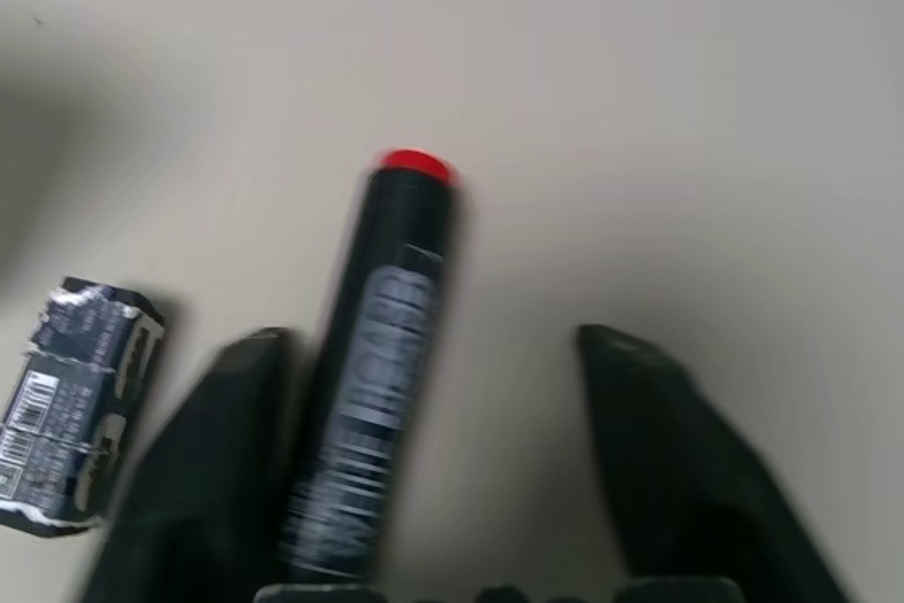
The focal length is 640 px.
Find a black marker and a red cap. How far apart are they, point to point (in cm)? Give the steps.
Black marker: pixel (361, 395), depth: about 10.5 cm
Red cap: pixel (421, 162), depth: about 12.2 cm
Difference in the image plane: about 4.4 cm
Depth difference = 12.2 - 10.5 = 1.7 cm
Straight-line distance = sqrt(difference in the image plane^2 + depth difference^2) = sqrt(4.4^2 + 1.7^2) = 4.7 cm
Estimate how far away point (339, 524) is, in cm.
9.9
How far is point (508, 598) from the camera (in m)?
0.062
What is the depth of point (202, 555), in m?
0.076
